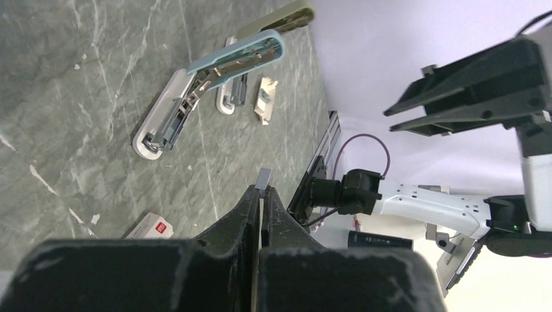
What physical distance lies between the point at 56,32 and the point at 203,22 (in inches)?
6.58

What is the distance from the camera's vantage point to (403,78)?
0.692 meters

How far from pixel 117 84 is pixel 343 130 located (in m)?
0.701

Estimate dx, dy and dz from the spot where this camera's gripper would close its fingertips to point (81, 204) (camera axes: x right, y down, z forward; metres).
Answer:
(-0.148, 0.020, 0.071)

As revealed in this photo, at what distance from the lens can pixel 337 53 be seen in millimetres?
712

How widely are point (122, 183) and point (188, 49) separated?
0.539ft

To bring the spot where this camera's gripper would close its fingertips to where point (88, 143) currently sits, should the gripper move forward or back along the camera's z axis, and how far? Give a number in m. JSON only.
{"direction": "forward", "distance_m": 0.075}

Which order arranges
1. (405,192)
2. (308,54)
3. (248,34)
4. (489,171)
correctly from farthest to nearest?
(489,171) → (308,54) → (405,192) → (248,34)

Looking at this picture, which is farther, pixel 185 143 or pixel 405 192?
pixel 405 192

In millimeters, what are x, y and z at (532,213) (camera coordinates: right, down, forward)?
(395, 86, 427)

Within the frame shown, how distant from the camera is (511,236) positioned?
0.459m

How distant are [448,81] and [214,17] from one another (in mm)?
276

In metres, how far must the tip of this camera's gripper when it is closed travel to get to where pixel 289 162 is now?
0.404

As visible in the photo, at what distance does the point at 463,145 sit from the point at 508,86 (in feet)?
1.856

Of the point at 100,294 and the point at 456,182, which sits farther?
the point at 456,182

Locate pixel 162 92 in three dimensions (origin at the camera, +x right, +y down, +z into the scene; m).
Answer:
(-0.114, -0.066, 0.283)

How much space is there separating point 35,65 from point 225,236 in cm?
20.7

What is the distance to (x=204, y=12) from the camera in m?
0.336

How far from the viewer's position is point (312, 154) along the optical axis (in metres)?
0.661

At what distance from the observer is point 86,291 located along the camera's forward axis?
31mm

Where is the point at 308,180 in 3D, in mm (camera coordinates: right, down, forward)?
(74, 50, 624)

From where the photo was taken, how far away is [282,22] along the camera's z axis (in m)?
0.344

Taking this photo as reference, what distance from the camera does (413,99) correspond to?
25.9 centimetres

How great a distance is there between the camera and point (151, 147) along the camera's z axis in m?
0.264

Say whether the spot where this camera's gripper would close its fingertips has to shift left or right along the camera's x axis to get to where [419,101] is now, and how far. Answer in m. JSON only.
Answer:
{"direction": "right", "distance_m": 0.138}

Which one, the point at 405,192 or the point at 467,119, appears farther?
the point at 405,192

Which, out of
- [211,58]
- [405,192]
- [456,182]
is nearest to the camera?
[211,58]
